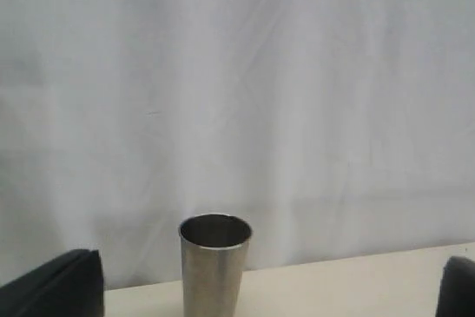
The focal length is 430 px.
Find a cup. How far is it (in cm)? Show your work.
Location: (214, 238)
Edge pixels: (182, 279), (241, 275)
Size in pixels = √((241 − 182)² + (279 − 275)²) = 59 px
Physical size ≈ 7.0 cm
Distance = focal length × physical size / size in pixels = 430 × 7.0 / 59 = 51.0 cm
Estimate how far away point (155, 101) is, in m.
0.542
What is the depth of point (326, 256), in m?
0.752
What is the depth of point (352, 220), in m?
0.744
